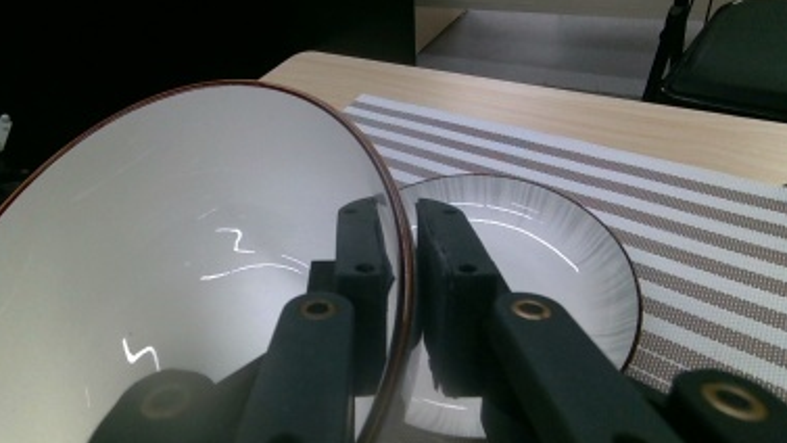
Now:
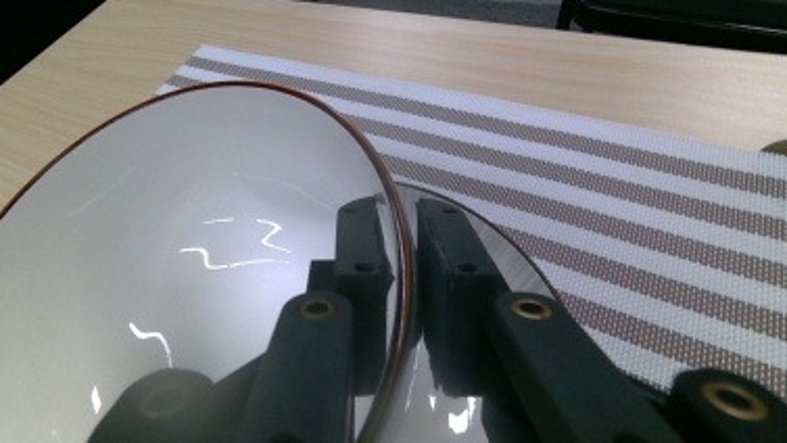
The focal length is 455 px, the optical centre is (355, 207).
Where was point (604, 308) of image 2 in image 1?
[664, 274]
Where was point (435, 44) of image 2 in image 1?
[542, 105]
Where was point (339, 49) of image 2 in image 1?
[467, 103]
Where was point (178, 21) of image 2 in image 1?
[342, 77]
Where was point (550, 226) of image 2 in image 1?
[626, 224]
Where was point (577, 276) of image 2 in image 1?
[645, 255]
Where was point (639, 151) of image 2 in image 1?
[697, 183]
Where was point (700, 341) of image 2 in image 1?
[733, 298]
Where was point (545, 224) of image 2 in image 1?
[623, 223]
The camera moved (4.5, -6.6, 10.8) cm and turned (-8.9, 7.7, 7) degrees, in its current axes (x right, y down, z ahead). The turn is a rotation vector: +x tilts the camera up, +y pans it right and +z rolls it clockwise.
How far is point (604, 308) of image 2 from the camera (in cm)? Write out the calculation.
Same point in image 1: (664, 274)
Lens distortion: small
Corrected for the turn = (664, 274) rotated by (8.9, -7.7, -7) degrees = (582, 169)
Parallax in y = 169 - 308 = -139 px
Pixels from centre = 169 - 207 = -38 px
Depth = (focal length * move down - pixels from centre * move ahead) / parallax = (455 * (-6.6) - (-38) * 10.8) / (-139) = (-3003 - (-410.4)) / (-139) = -2592.6 / (-139) = 18.7 cm
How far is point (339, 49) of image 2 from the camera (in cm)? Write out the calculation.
Same point in image 1: (467, 103)
Lens distortion: small
Corrected for the turn = (467, 103) rotated by (8.9, -7.7, -7) degrees = (390, 19)
Parallax in x = 390 - 339 = 51 px
Pixels from centre = 390 - 355 = 35 px
Depth = (focal length * move right - pixels from centre * move ahead) / parallax = (455 * 4.5 - 35 * 10.8) / 51 = (2047.5 - 378) / 51 = 1669.5 / 51 = 32.7 cm
